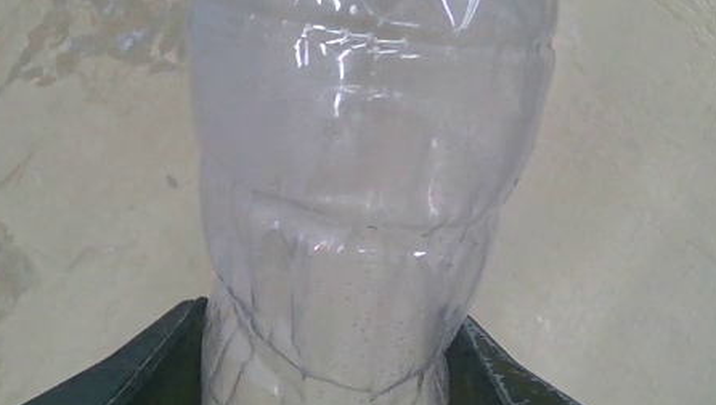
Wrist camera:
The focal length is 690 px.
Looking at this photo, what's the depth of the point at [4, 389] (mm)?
Roughly 386 mm.
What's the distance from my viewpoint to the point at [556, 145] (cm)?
Roughly 36.4 cm.
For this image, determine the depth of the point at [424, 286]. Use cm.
Roughly 13.1 cm.
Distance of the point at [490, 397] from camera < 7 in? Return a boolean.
True
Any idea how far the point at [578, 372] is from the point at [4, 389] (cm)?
Roughly 31.0 cm.
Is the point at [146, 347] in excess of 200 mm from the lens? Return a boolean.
False
